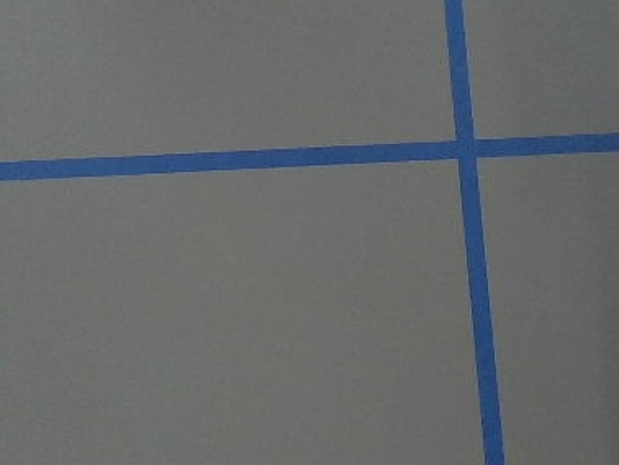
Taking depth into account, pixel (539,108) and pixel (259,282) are 17.8 cm apart.
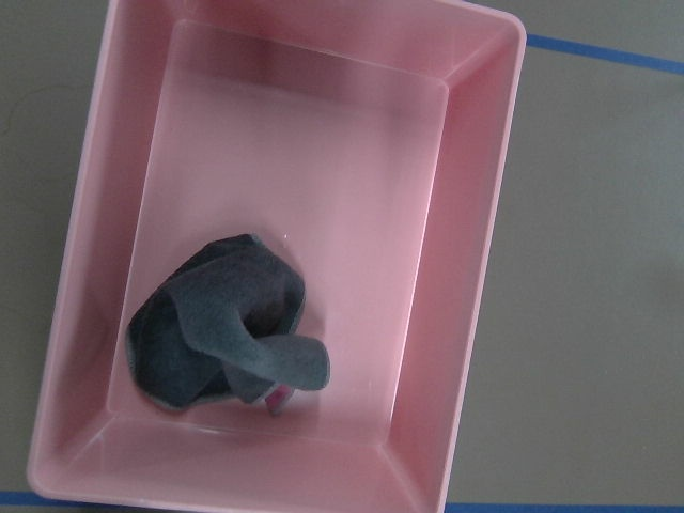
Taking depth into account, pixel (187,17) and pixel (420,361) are 31.2 cm apart.
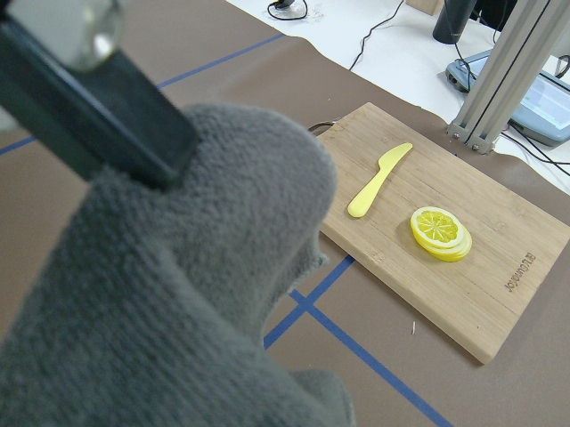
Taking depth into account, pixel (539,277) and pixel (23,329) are 50.5 cm apart.
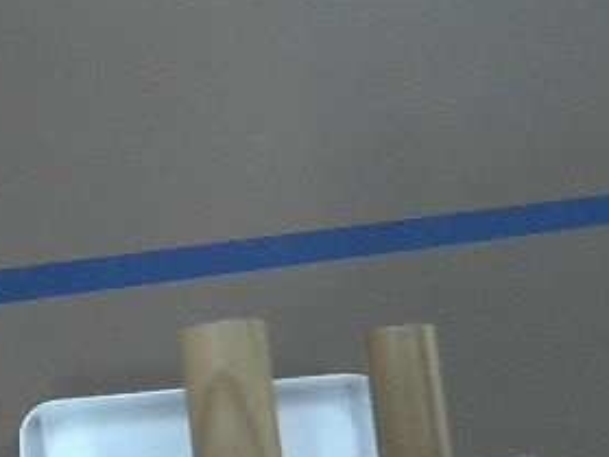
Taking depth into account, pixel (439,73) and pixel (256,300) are 10.1 cm apart.
